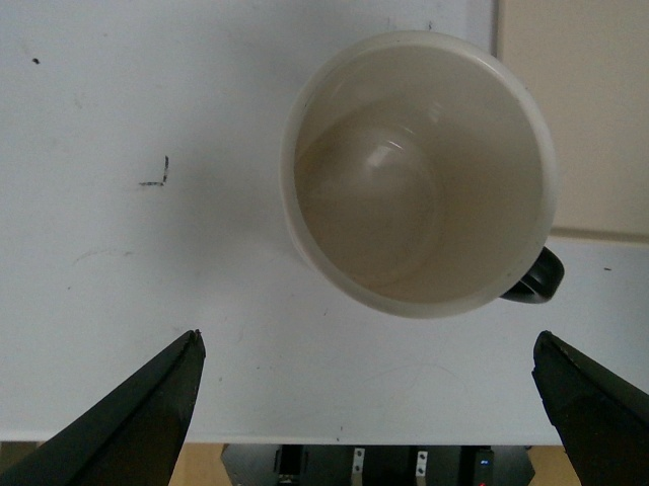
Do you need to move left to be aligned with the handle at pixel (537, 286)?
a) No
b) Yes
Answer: a) No
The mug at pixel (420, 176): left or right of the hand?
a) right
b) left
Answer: a) right
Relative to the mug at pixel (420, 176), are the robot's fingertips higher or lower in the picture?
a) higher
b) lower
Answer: b) lower
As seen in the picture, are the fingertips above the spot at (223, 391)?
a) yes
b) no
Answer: a) yes
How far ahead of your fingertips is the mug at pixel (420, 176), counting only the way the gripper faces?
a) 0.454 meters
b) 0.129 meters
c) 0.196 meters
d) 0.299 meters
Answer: b) 0.129 meters
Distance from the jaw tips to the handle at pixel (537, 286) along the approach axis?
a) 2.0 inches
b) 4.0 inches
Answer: a) 2.0 inches
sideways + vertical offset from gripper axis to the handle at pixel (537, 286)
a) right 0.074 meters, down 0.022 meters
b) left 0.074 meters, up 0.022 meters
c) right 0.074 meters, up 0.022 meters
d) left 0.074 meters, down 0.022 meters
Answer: a) right 0.074 meters, down 0.022 meters
